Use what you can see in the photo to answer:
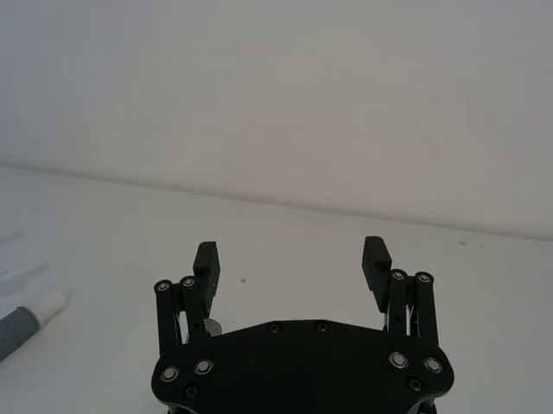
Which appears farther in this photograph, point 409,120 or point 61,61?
point 61,61

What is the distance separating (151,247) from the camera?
1.206 feet

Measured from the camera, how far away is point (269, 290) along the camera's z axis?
0.316m

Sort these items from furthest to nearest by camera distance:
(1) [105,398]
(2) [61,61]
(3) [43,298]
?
(2) [61,61] > (3) [43,298] > (1) [105,398]

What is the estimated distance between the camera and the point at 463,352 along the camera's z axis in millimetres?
263

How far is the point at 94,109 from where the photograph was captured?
1.510ft

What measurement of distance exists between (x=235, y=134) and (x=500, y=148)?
29.2 cm

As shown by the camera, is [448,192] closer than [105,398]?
No

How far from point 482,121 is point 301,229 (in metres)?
0.219

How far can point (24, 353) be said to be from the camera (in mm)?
258

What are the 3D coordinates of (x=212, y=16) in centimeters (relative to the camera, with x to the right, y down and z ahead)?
(-6.8, -19.9, 35.2)

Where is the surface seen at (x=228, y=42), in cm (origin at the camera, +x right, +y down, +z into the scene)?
(-5.3, -17.6, 36.2)

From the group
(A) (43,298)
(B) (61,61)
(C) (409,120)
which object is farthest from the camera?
(B) (61,61)

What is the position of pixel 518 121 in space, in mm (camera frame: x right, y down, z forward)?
(236, -84, 330)

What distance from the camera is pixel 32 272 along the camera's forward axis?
0.331 m

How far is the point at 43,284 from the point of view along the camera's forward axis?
31.8cm

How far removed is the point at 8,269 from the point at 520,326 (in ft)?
1.575

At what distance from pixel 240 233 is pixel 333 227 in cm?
11.0

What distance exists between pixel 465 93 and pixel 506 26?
0.201 ft

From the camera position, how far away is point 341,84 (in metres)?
0.352

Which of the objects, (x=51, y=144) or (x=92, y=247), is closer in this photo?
(x=92, y=247)

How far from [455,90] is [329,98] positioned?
12.3 cm

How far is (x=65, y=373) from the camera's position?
24.5 cm
